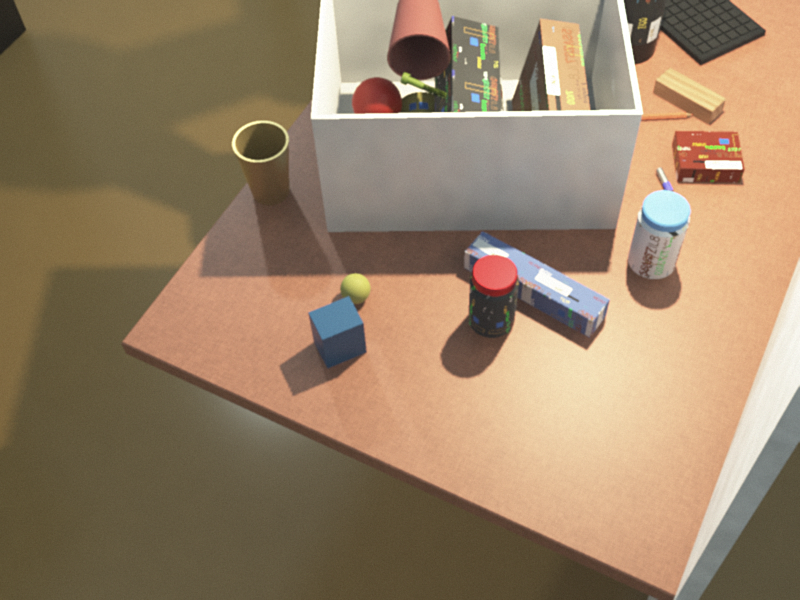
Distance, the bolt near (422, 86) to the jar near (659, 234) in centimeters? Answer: 37
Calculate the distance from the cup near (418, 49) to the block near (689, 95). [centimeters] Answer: 42
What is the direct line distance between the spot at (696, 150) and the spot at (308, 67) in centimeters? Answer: 139
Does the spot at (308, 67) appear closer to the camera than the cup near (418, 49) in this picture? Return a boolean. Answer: False
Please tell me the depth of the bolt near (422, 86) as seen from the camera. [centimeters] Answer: 135
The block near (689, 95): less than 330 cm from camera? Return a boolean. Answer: True
